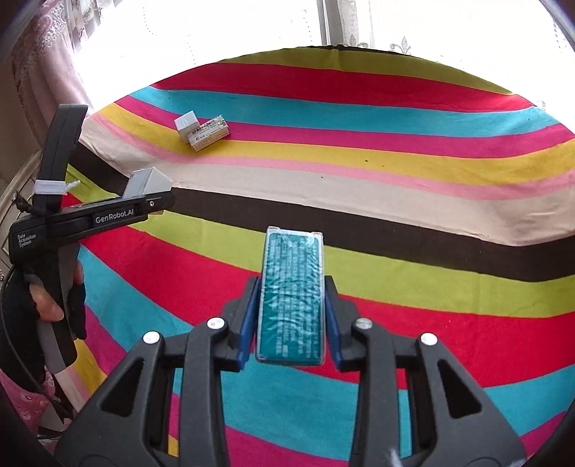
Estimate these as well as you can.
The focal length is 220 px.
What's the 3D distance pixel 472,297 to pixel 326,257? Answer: 14.5 cm
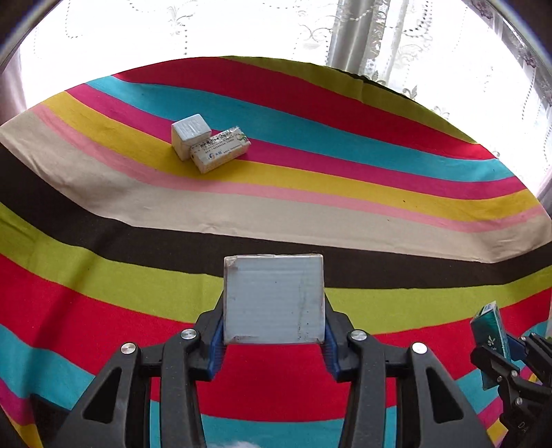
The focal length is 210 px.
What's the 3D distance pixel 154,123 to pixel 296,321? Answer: 30.7 cm
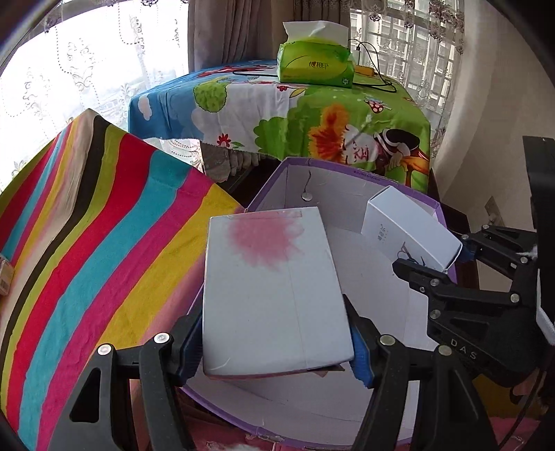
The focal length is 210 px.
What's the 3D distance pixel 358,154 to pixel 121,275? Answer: 36.5 cm
